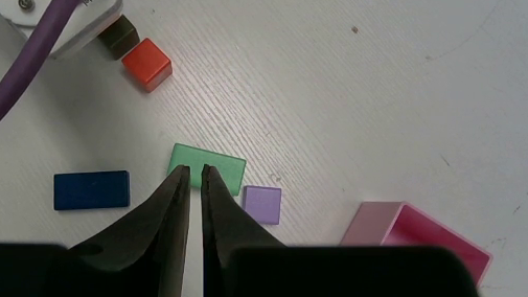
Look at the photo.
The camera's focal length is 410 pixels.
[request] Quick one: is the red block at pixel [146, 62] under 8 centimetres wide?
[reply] yes
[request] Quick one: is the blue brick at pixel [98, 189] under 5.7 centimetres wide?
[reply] yes
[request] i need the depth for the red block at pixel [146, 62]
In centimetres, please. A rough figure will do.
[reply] 34 centimetres
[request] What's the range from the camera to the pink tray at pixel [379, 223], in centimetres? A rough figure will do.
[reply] 30 centimetres
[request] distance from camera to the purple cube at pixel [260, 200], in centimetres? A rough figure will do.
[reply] 34 centimetres
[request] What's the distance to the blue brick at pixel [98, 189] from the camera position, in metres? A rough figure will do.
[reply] 0.33 metres
